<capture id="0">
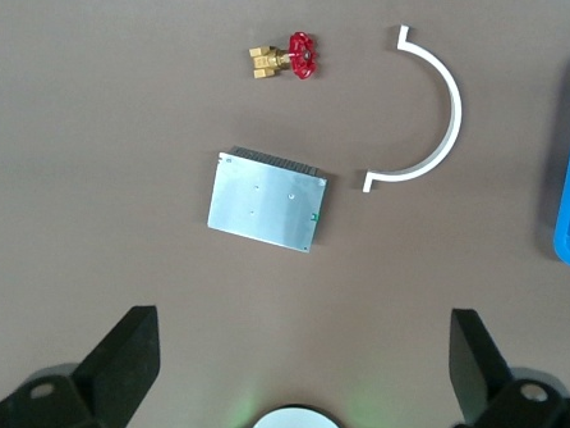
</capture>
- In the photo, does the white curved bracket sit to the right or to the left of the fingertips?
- Right
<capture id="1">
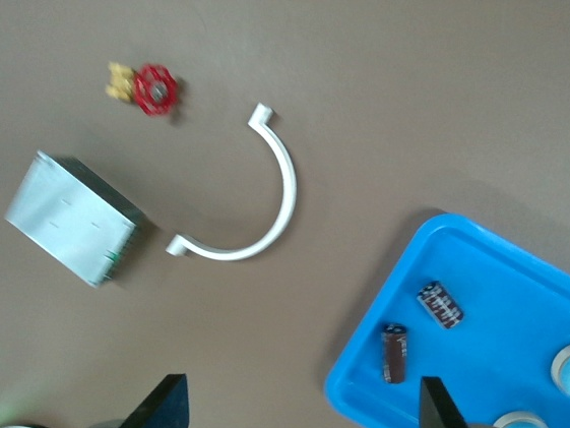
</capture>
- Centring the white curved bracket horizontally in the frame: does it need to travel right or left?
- Right
